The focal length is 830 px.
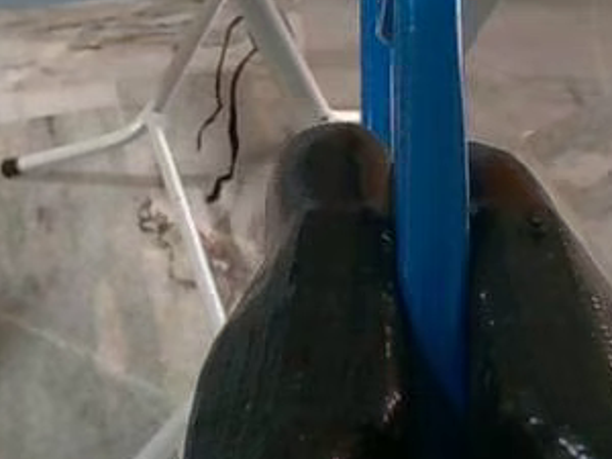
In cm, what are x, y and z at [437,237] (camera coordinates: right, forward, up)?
(1.1, 6.7, -0.1)

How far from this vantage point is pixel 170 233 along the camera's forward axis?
3.714ft

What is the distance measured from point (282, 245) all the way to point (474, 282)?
0.016 m

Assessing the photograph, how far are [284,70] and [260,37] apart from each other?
3.9 centimetres

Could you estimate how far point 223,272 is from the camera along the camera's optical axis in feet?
3.605

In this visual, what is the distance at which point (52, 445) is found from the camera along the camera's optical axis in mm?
931

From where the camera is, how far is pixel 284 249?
2.72 inches

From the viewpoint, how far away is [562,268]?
6.6 centimetres

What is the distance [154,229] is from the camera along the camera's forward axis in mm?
1135

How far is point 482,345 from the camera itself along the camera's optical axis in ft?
0.206

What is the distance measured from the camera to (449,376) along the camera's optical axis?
0.066 m

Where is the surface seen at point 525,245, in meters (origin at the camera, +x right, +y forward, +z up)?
(0.018, 0.067, -0.001)

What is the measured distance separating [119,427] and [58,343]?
0.133 meters

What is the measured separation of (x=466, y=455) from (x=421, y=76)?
31 mm

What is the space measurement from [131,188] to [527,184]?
113.6cm

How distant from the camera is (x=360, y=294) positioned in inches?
2.50

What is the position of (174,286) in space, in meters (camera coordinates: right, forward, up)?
(-0.164, 1.077, -0.070)
